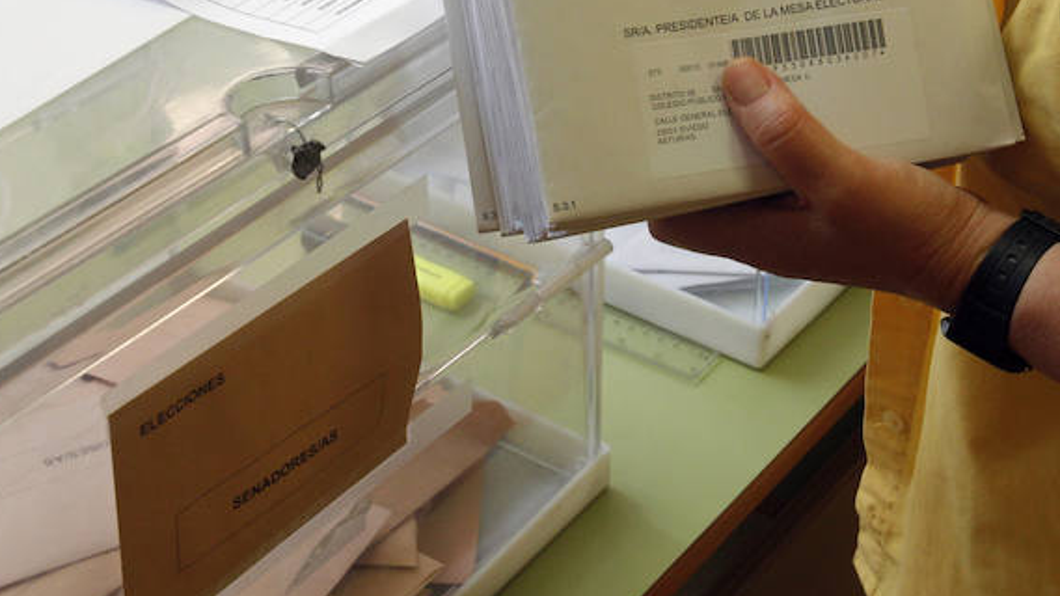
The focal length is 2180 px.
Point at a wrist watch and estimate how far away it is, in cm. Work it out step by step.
Pixel: (1003, 289)
Edges: (971, 352), (1038, 213)
Size in the image = √((1038 − 971)² + (352 − 213)²) = 154 px
Physical size ≈ 6.3 cm
Depth = focal length × physical size ÷ size in the image = 2180 × 6.3 ÷ 154 = 89.2 cm
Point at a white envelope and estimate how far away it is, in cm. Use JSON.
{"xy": [32, 490], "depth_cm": 94.5}
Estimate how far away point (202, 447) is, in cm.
85.8
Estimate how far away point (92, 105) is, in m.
0.868
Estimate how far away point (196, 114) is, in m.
0.873
